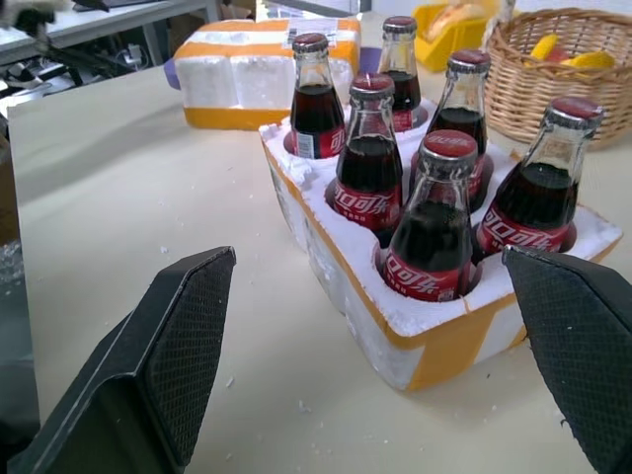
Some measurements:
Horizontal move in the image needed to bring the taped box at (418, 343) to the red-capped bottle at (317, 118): left.
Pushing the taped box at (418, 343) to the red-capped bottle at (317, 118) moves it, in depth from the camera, farther
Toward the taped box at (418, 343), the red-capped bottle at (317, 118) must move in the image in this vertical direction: down.
